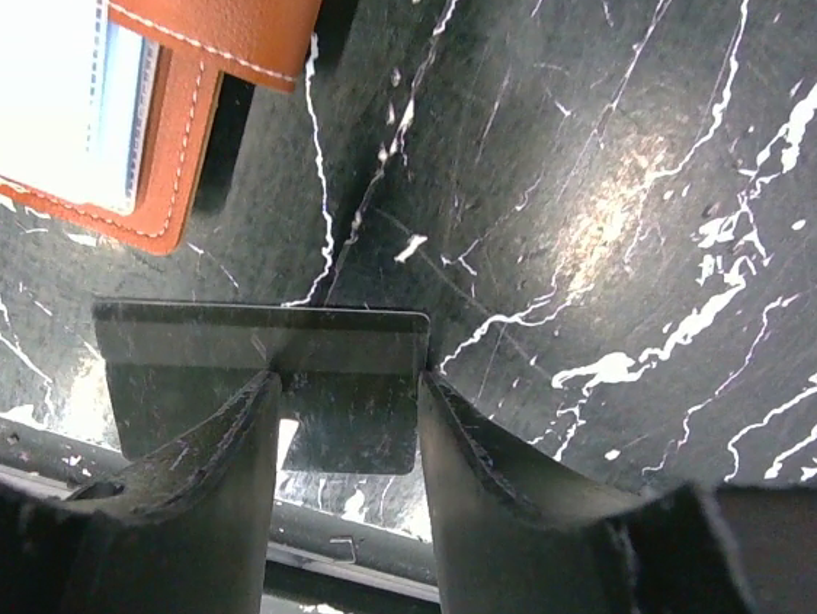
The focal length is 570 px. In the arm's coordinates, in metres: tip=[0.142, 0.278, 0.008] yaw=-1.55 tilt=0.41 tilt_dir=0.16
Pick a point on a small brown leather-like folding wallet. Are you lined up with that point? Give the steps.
Small brown leather-like folding wallet: pixel (237, 18)
Going straight down, the gripper lands at: (351, 386)
Offset right in the picture ≈ -0.015 m
Offset up in the picture ≈ 0.086 m
Picture right, in the arm's axes = (cos(yaw), sin(yaw)) = (cos(-1.55), sin(-1.55)) = (0.021, -1.000)
Picture up, in the arm's axes = (-sin(yaw), cos(yaw)) = (1.000, 0.021)
Move = offset right * picture right + offset up * picture up = -0.015 * (0.021, -1.000) + 0.086 * (1.000, 0.021) = (0.086, 0.017) m
Goal = tip + move = (0.142, 0.278) + (0.086, 0.017) = (0.228, 0.295) m
Length of the move = sqrt(0.086^2 + 0.017^2) = 0.088 m
Lined up (within 0.02 m)? 0.088 >= 0.02, so no
